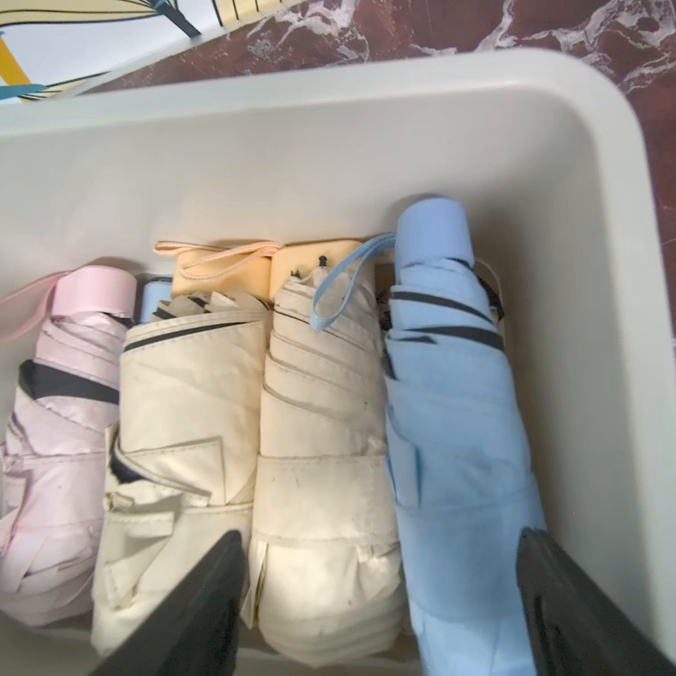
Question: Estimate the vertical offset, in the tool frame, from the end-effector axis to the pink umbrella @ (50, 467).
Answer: It's 0.041 m down.

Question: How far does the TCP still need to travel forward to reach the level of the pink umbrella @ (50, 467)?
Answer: 0.066 m or so.

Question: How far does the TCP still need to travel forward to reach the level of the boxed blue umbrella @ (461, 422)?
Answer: 0.033 m or so.

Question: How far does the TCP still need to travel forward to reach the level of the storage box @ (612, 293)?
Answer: 0.024 m or so.

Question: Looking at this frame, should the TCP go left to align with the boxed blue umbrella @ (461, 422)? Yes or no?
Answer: No

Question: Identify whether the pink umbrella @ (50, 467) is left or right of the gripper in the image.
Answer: For the pink umbrella @ (50, 467), it's left.

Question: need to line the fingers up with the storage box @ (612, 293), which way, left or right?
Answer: It's right for the storage box @ (612, 293).

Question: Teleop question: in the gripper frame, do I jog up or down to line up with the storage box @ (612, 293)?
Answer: It's up.

